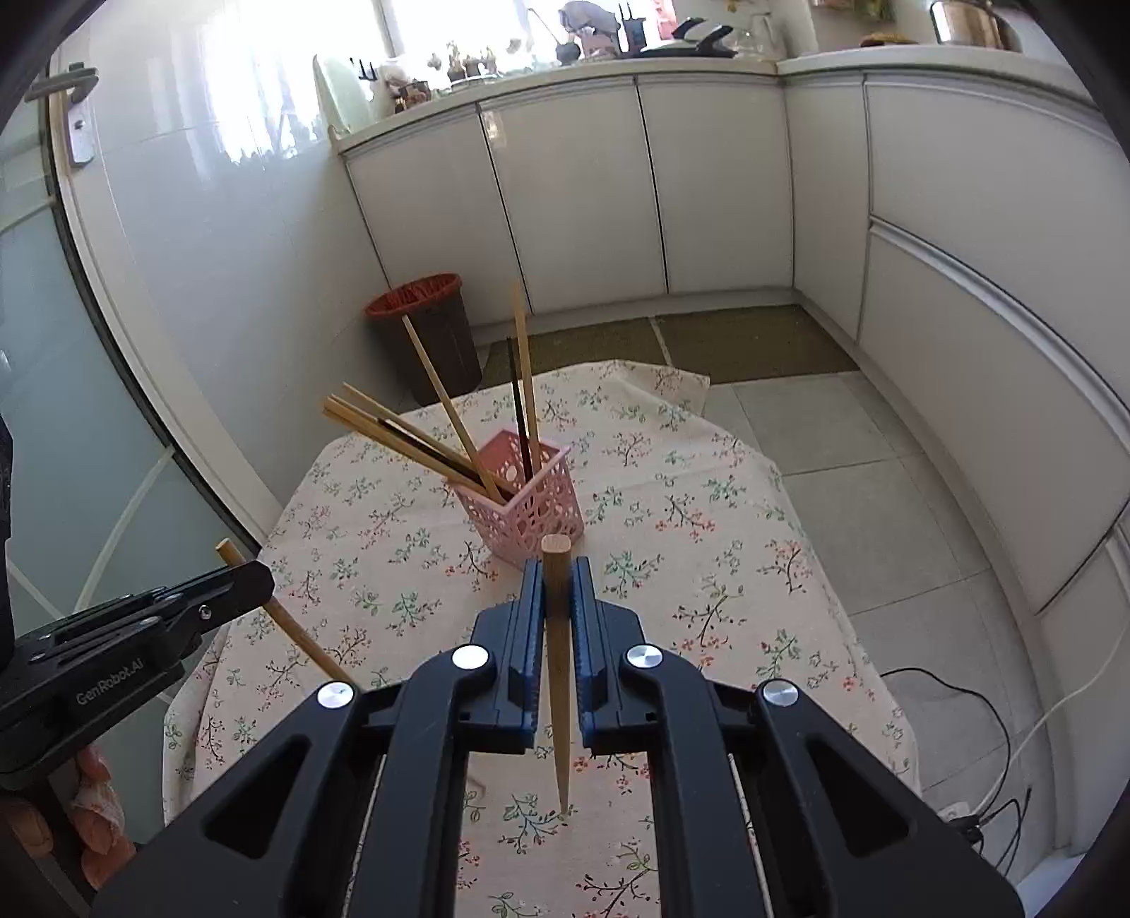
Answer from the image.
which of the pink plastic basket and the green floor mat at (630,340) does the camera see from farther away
The green floor mat.

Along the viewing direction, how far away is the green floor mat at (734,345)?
1073mm.

